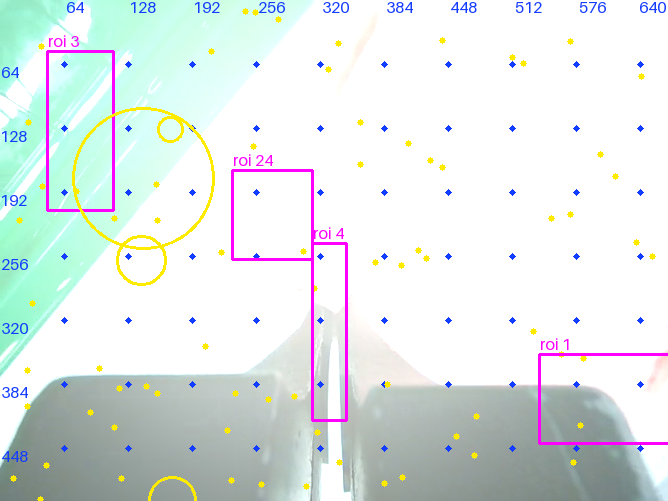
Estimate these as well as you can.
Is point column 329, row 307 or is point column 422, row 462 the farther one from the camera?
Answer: Point column 329, row 307.
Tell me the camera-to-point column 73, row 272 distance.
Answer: 8.9 centimeters.
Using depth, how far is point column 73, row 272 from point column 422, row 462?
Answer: 8.8 centimeters.
